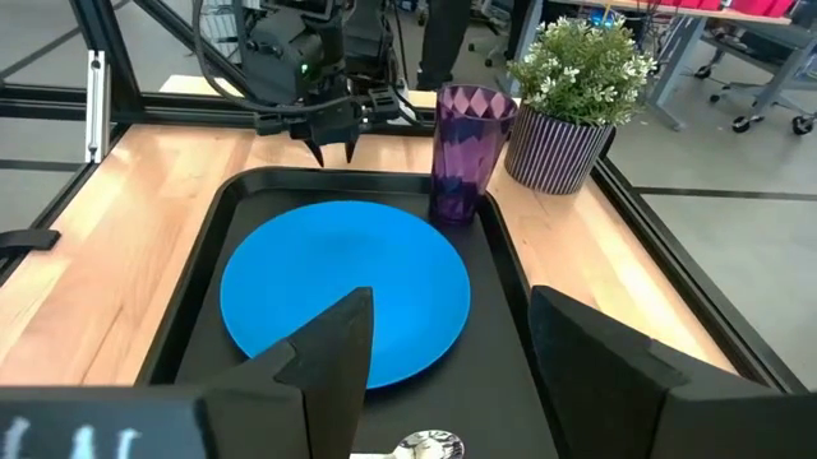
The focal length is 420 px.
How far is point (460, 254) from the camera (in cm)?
49.0
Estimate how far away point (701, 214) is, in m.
2.005
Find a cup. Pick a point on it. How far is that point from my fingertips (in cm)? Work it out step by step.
Where the fingertips would meet: pixel (450, 308), depth ≈ 10.9 cm
Cup: pixel (470, 151), depth ≈ 43.8 cm
Forward = object depth - fingertip depth = 43.8 - 10.9 = 32.9 cm
Right of the fingertips ≈ 5.3 cm
Down from the fingertips ≈ -10.9 cm
Total distance = sqrt(forward^2 + right^2 + down^2) = sqrt(32.9^2 + 5.3^2 + (-10.9)^2) = 35.1 cm
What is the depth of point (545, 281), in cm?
47.2
